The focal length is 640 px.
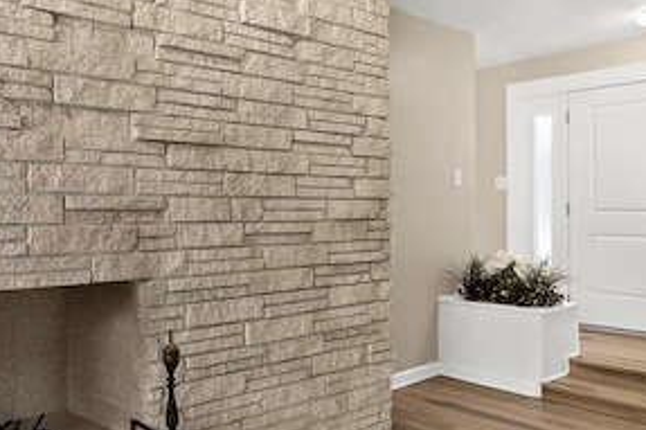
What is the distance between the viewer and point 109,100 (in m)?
2.12

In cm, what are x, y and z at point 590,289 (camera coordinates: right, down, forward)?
(212, 59, 538)

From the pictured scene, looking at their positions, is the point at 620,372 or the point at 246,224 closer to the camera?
the point at 246,224

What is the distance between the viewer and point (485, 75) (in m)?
6.00

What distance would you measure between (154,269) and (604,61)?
433 cm

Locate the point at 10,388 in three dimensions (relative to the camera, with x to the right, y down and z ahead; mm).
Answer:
(-1286, 707, 2493)

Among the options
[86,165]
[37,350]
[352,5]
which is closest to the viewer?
[86,165]

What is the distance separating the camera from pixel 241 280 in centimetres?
257

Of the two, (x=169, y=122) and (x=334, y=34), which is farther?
(x=334, y=34)

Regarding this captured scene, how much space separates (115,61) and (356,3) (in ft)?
4.63

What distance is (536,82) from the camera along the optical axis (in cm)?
560

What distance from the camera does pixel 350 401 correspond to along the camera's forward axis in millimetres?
3067

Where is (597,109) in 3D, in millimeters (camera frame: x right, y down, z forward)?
(2144, -845, 5287)

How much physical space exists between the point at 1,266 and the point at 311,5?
1764mm

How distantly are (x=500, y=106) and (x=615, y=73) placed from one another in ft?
3.23

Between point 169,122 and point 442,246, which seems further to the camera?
point 442,246

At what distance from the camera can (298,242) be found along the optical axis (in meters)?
2.81

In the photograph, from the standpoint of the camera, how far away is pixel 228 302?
2.52 meters

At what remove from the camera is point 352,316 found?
3.07 m

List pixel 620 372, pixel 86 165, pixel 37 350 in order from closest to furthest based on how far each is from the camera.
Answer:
1. pixel 86 165
2. pixel 37 350
3. pixel 620 372

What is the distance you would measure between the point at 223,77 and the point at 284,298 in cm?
96

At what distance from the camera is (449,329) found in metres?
4.49

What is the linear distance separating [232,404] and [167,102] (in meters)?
1.22
